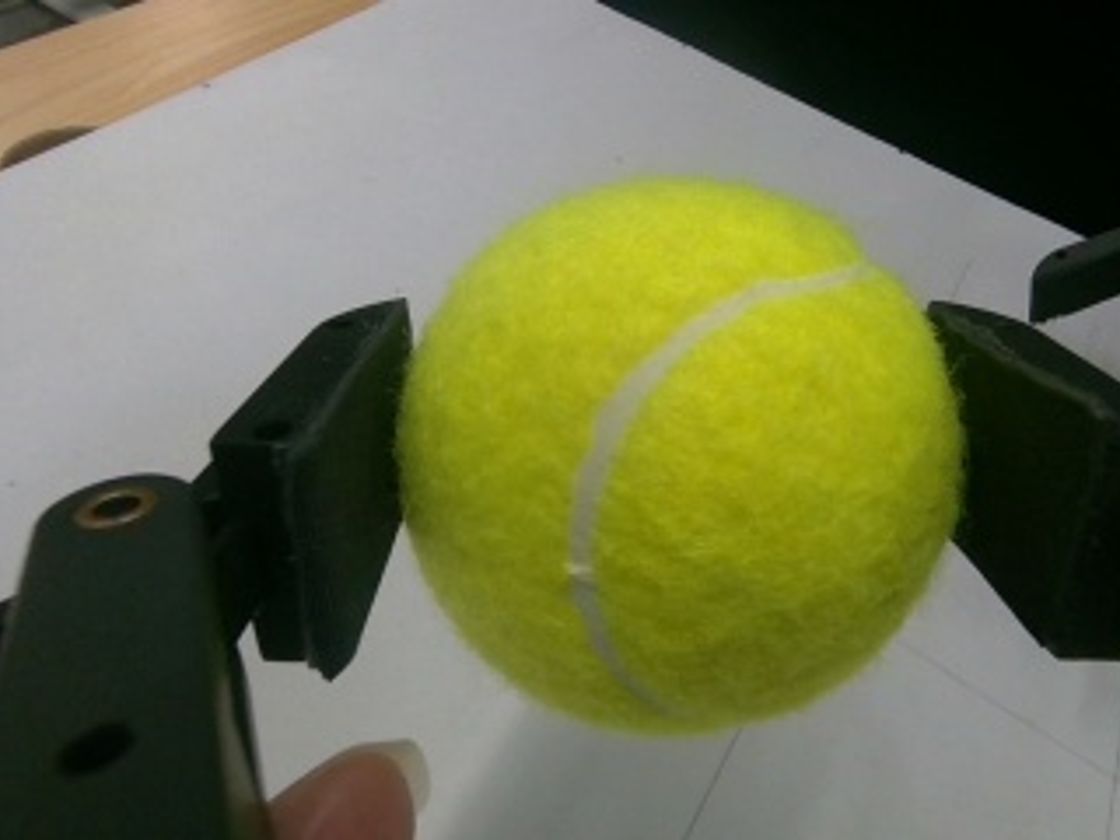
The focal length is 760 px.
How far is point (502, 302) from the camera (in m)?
0.085
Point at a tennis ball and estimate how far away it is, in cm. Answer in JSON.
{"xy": [680, 428], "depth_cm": 7.6}
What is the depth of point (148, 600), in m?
0.062
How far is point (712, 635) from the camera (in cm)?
8.0
